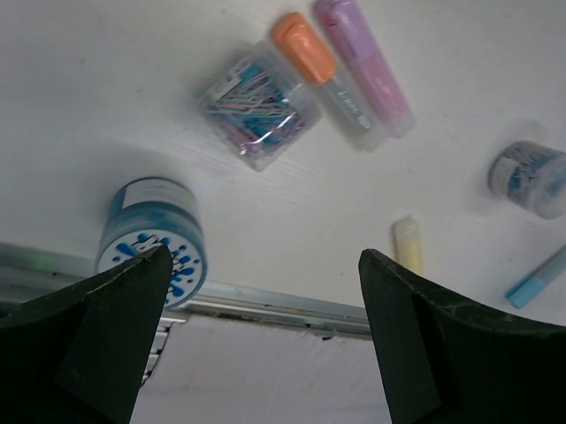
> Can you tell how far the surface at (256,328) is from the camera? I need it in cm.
The scene depth at the surface at (256,328) is 35 cm.
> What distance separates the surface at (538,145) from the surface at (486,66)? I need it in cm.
The Euclidean distance from the surface at (538,145) to the surface at (486,66) measures 10 cm.
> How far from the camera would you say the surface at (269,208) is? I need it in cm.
From the viewpoint of this photo, the surface at (269,208) is 29 cm away.
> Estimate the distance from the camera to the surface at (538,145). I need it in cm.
From the look of it, the surface at (538,145) is 32 cm from the camera.
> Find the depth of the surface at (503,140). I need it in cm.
From the lens, the surface at (503,140) is about 32 cm away.
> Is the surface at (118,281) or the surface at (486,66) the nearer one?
Of the surface at (118,281) and the surface at (486,66), the lower depth value goes to the surface at (118,281).
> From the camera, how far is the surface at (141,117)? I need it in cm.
The image puts the surface at (141,117) at a depth of 23 cm.
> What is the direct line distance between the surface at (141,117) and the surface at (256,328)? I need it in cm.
The vector from the surface at (141,117) to the surface at (256,328) has a length of 23 cm.
